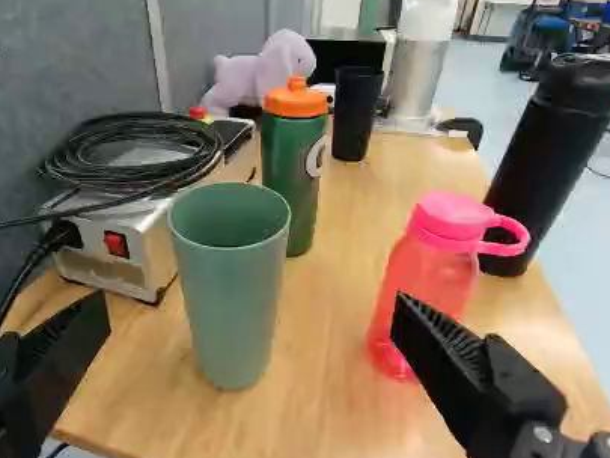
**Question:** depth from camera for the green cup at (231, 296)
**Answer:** The distance between the camera and the green cup at (231, 296) comes out to 9.5 in.

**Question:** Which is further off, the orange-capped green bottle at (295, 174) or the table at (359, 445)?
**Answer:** As for the orange-capped green bottle at (295, 174) and the table at (359, 445), the farther away is the orange-capped green bottle.

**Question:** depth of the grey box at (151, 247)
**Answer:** Along the camera's viewing axis, the grey box at (151, 247) is 13.6 in out.

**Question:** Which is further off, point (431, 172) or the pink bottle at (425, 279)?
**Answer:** Of the two, point (431, 172) and the pink bottle at (425, 279), the farther is point (431, 172).

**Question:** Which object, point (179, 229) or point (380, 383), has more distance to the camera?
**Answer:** In this photo, of point (179, 229) and point (380, 383), the more distant one is point (380, 383).

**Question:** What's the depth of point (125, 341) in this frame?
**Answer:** The z-distance from the camera to point (125, 341) is 13.5 in.

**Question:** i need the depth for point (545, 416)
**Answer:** The camera is separated from point (545, 416) by 4.7 in.

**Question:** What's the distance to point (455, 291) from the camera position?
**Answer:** The distance between the camera and point (455, 291) comes out to 11.3 in.

